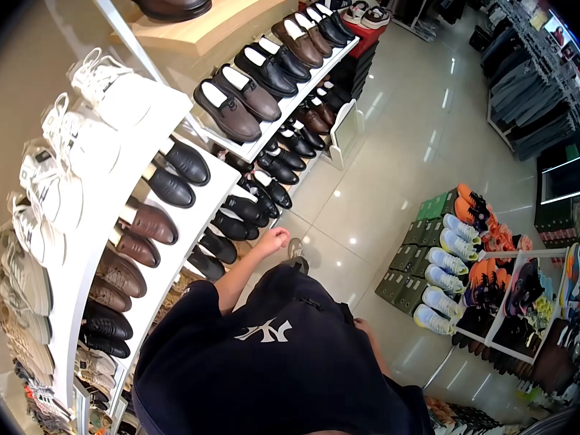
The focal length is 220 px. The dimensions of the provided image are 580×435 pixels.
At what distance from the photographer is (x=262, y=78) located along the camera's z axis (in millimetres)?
684

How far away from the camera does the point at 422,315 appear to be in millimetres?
873

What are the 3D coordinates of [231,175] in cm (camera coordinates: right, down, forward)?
(-19.3, -13.8, 70.8)

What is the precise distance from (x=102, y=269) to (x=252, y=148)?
0.67 metres

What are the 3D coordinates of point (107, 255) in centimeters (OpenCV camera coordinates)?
(-61.8, 12.1, 55.3)

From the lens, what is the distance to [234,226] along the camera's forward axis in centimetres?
100.7

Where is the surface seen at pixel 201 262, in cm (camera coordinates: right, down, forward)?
(-40.8, 20.5, 95.4)

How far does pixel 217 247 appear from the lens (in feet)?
3.19

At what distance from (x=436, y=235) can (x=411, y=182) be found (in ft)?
2.67

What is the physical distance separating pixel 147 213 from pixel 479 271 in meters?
1.58

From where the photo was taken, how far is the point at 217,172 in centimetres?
70.3

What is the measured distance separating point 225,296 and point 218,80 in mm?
655

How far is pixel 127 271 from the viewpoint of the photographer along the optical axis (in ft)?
1.98

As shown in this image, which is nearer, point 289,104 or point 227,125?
point 227,125

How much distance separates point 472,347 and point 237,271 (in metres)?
1.37

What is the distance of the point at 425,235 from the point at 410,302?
0.53 m

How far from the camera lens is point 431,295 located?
87.4 cm

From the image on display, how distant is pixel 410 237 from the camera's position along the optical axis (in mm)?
1435

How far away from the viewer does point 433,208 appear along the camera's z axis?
1.32 metres
